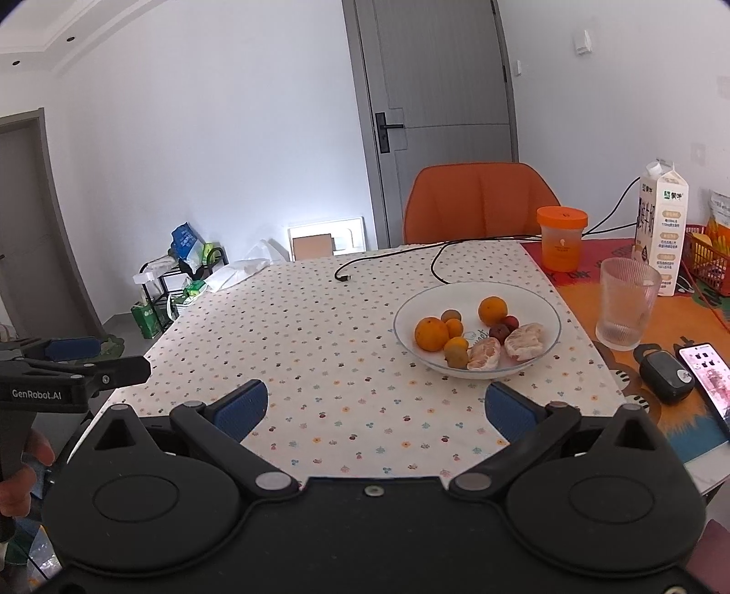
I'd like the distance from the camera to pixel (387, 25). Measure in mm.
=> 1421 mm.
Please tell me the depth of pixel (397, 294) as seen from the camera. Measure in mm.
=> 572 mm.
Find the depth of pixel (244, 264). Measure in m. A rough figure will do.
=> 0.75 m.
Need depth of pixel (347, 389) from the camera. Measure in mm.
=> 379 mm.
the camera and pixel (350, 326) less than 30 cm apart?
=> No.
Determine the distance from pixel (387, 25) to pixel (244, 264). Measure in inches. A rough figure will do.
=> 64 in.
